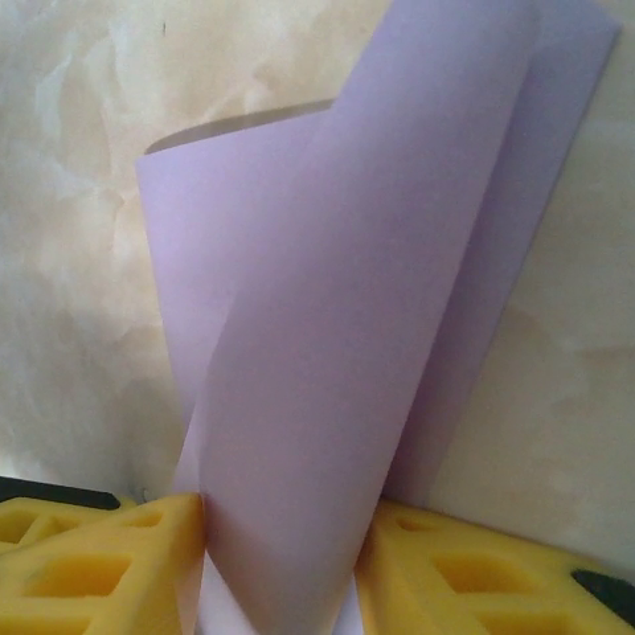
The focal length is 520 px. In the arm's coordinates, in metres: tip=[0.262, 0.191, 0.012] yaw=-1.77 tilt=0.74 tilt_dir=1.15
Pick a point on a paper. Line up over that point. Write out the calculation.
Paper: pixel (310, 234)
Spot straight below the gripper: (292, 519)
Error right in the image ≈ 0.007 m
Error up in the image ≈ 0.052 m
Image right, in the arm's axes = (cos(yaw), sin(yaw)) = (cos(-1.77), sin(-1.77)) = (-0.198, -0.980)
Image up, in the arm's axes = (-sin(yaw), cos(yaw)) = (0.980, -0.198)
Move = error right × image right + error up × image up = 0.007 × (-0.198, -0.980) + 0.052 × (0.980, -0.198) = (0.050, -0.017) m
Goal = tip + move = (0.262, 0.191) + (0.050, -0.017) = (0.312, 0.174) m
Distance to move = √(0.050² + (-0.017)²) = 0.053 m
Lined up already (within 0.02 m)? 0.053 ≥ 0.02, so no
